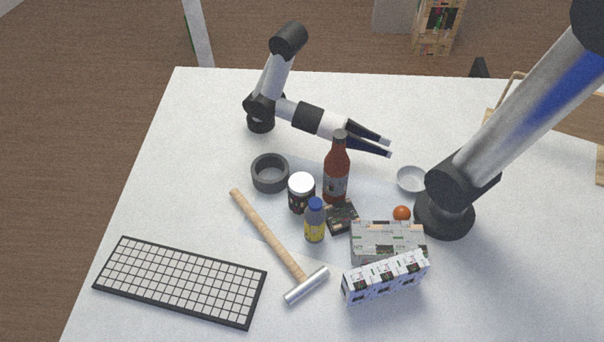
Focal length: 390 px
### How far into the scene is the spot at pixel (186,284), counting from the camera? A rough figure will do. Tell me briefly.
Approximately 33 inches.

### Roughly how far is the bottle at (315,221) from the box at (384,239) in the actual scene? A rough figure will do. Tell me briefly.
roughly 6 inches

### Give the depth of the bottle at (315,221) relative to the camera. A rough figure will do. Tell me briefly.
33 inches from the camera.

### how far away is the box at (384,239) from the camera in this shot
A rough figure will do. Tell me briefly.
34 inches.

### Which is closest to the camera between the spot at pixel (397,214) and the spot at pixel (323,31)? Tell me briefly.
the spot at pixel (397,214)

### How far does the spot at pixel (543,73) lie from the point of view of this shot? A rough figure will do. Tell me briefly.
About 21 inches.

